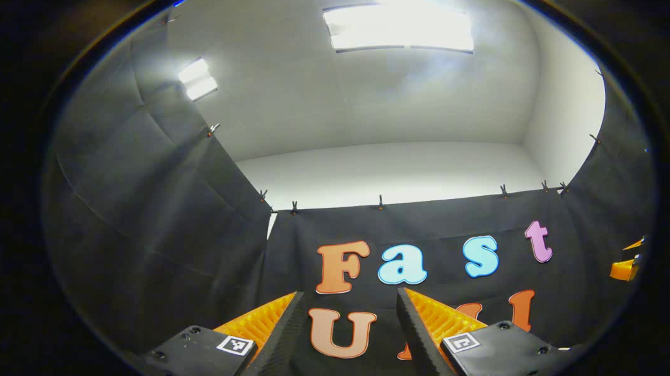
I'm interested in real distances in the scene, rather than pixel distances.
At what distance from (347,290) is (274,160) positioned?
287.2 centimetres

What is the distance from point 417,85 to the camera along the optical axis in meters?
1.943

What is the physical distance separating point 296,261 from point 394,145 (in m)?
2.366

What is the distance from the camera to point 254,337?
0.076 meters

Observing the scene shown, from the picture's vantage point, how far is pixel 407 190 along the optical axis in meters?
2.134

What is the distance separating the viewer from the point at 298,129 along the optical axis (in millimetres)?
2774

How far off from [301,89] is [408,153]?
5.483 feet

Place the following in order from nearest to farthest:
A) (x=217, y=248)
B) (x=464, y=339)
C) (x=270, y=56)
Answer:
1. (x=464, y=339)
2. (x=217, y=248)
3. (x=270, y=56)

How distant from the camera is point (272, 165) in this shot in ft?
10.361

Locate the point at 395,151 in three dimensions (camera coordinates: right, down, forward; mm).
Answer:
(826, -582, 2687)

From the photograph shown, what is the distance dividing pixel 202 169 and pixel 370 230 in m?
0.903

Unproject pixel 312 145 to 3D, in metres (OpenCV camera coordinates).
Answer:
(-0.348, -0.747, 3.059)

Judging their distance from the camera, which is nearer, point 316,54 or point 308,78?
point 316,54

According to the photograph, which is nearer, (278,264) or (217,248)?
(217,248)

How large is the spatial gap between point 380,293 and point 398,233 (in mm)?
356

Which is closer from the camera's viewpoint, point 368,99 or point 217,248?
point 217,248

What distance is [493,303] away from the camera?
52.0 centimetres

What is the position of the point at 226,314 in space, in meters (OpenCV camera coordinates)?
(-0.477, 0.584, 0.601)

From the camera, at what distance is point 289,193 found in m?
2.606

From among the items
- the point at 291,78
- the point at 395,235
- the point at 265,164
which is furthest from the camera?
the point at 265,164

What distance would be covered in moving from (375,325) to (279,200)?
84.76 inches

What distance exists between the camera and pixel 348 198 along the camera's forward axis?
2272mm

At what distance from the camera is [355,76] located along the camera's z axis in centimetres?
196.0
